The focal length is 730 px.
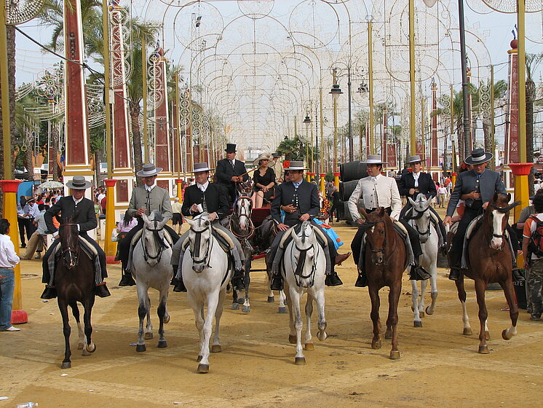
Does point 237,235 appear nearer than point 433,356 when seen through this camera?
No

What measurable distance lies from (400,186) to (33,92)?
5339cm

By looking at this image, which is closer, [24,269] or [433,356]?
[433,356]

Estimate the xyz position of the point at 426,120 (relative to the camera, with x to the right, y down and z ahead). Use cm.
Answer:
(1462, -788, 6925)

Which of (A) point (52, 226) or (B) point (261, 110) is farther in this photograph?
(B) point (261, 110)

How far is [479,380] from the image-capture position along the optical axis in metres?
9.07

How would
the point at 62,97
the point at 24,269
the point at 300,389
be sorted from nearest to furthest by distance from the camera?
the point at 300,389
the point at 24,269
the point at 62,97

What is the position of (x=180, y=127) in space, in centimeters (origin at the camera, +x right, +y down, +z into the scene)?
(-588, -498, 4756)

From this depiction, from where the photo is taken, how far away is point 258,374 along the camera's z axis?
9.77 m

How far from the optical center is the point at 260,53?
3503 cm

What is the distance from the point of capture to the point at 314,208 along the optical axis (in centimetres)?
1217

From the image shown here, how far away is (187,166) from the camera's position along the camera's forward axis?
7062 cm

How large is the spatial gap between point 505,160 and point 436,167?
2712cm

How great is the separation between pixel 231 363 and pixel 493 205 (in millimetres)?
4473

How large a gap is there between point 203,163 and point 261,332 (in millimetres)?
3135

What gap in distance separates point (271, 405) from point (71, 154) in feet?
71.7

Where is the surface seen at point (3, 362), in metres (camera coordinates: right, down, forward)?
(-3.97, 2.34, 10.85)

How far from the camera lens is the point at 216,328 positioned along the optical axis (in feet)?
37.3

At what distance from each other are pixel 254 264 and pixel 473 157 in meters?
12.1

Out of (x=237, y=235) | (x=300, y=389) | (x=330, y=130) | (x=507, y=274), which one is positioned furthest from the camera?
(x=330, y=130)

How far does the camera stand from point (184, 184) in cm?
5797

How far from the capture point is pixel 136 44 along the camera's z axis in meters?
47.1

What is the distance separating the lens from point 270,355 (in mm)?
10883
